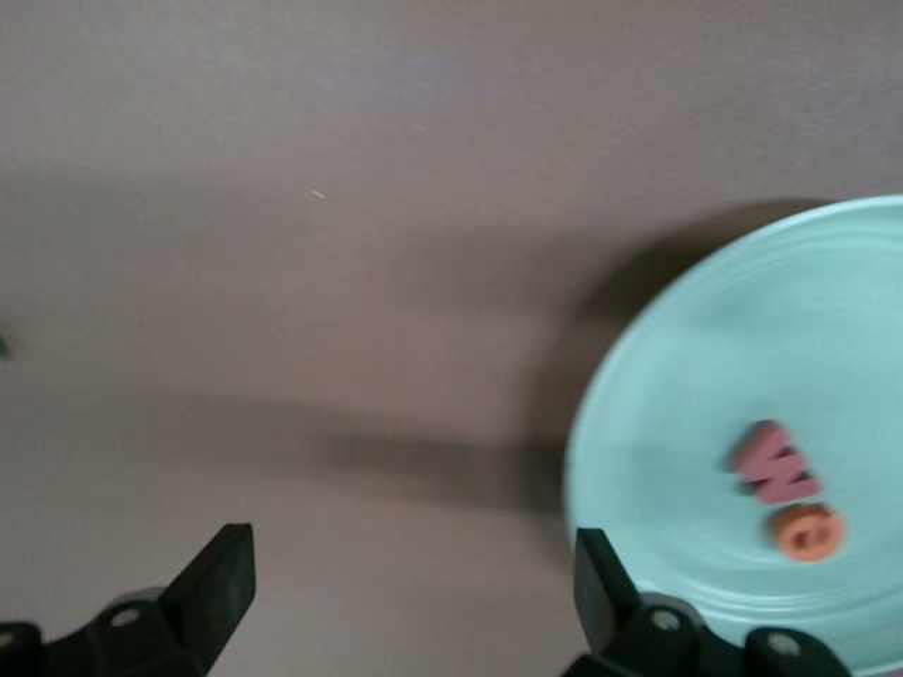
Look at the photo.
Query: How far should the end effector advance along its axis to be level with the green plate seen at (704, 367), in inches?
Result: 1.8in.
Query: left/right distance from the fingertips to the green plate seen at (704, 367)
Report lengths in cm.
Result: Right 10.6cm.
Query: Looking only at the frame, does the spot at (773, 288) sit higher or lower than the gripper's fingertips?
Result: Higher.
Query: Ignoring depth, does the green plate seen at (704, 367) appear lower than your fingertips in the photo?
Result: No.
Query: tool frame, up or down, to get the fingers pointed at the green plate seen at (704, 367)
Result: Up.
